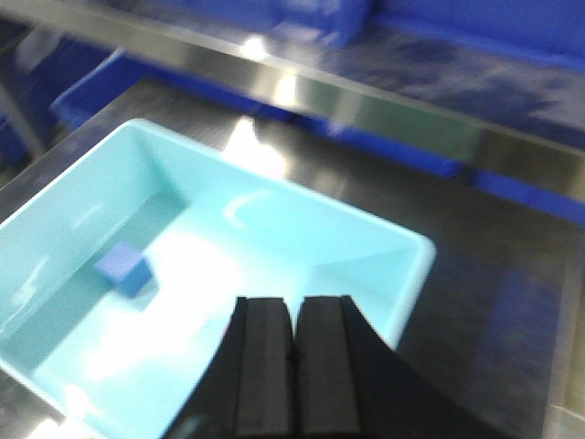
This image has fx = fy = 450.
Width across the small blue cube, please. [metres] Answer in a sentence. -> A gripper closing on the small blue cube needs an opening of about 0.046 metres.
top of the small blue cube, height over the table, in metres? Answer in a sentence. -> The top of the small blue cube is 0.041 metres above the table.
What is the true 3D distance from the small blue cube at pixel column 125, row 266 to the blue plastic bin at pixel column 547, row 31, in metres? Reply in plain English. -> Straight-line distance, the small blue cube at pixel column 125, row 266 to the blue plastic bin at pixel column 547, row 31: 0.524 metres.
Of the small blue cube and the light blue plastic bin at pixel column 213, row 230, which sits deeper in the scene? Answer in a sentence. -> For the small blue cube versus the light blue plastic bin at pixel column 213, row 230, the deeper object is the light blue plastic bin.
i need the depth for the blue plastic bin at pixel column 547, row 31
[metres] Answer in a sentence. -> The z-distance from the camera to the blue plastic bin at pixel column 547, row 31 is 0.520 metres.
